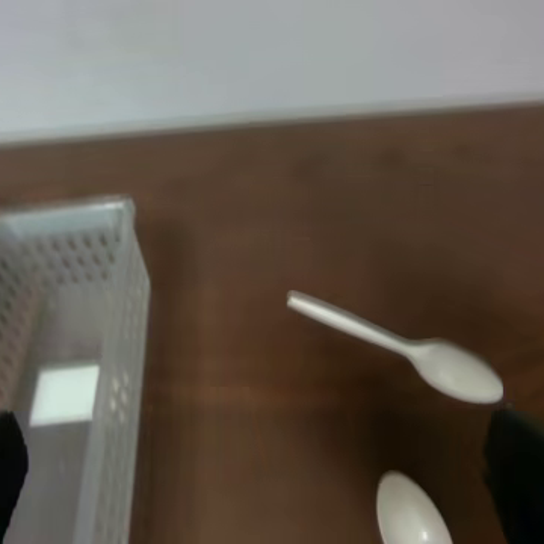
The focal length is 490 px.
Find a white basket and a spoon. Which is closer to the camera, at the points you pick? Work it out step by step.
White basket: at (46, 312), depth ≈ 42.6 cm
Spoon: at (458, 375), depth ≈ 34.4 cm
Comparison: 34.4 < 42.6
Closer to the camera: spoon
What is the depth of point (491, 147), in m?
0.490
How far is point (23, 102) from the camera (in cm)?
56.8
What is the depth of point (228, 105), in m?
0.558
